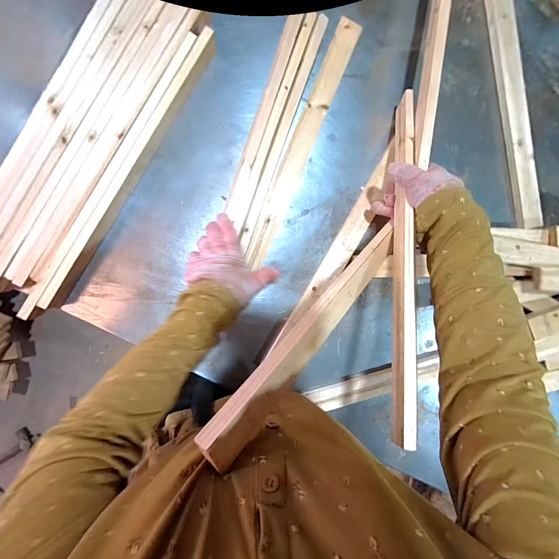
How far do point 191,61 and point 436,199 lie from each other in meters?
0.407

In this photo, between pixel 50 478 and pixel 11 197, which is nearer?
pixel 50 478

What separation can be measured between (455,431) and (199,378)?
1.274ft

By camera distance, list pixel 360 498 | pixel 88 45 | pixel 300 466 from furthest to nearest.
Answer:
pixel 88 45
pixel 300 466
pixel 360 498

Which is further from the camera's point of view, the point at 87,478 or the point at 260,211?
the point at 260,211

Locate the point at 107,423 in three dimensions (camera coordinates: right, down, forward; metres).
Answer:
(-0.167, 0.140, 0.264)

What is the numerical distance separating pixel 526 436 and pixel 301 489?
0.179 metres

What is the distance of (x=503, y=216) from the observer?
20.89 inches

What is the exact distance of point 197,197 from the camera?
1.521 ft

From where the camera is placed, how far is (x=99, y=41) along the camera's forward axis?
38.6 centimetres

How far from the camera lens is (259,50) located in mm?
492

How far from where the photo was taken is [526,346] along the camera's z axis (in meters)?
0.257

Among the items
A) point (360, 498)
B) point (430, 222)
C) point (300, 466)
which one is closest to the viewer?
point (360, 498)

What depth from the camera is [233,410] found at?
212 millimetres

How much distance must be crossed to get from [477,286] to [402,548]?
24.5 centimetres

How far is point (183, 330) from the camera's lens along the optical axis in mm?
334

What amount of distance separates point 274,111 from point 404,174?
22.4 centimetres

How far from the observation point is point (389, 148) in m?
0.480

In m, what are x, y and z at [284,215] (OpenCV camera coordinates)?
(0.008, -0.111, 0.472)

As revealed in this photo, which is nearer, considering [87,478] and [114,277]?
[87,478]

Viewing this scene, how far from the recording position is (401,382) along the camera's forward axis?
305 mm

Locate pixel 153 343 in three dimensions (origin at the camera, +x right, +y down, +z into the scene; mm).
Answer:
(-145, 73, 314)

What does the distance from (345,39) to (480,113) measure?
0.292 metres
